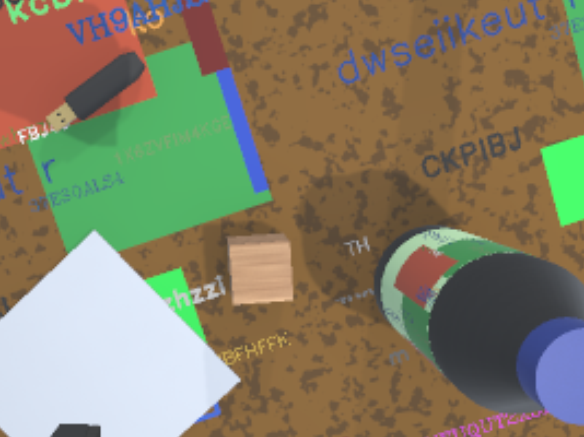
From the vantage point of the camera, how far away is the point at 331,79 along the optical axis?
1.161ft

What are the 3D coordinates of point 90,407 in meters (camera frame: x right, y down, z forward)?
(-0.100, 0.094, 0.354)

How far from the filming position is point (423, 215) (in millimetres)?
367

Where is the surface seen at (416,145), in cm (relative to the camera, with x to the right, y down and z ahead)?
(5.9, -3.5, 36.3)

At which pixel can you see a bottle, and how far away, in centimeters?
(504,326), 24.9 centimeters

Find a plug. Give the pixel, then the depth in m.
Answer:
[97, 90], 0.329 m

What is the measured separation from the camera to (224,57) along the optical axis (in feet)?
1.136

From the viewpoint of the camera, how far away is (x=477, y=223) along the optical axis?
1.217ft

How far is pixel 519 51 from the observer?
36.4 centimetres

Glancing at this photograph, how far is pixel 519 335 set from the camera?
9.62 inches

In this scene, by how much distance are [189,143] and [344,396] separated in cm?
14.8

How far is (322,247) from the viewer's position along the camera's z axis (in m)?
0.362

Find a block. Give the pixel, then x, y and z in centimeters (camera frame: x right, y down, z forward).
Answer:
(259, 269), at (-1.5, 2.3, 33.1)

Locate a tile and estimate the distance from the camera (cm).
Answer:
[95, 363], 35.1 cm

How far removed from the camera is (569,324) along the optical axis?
0.232 m
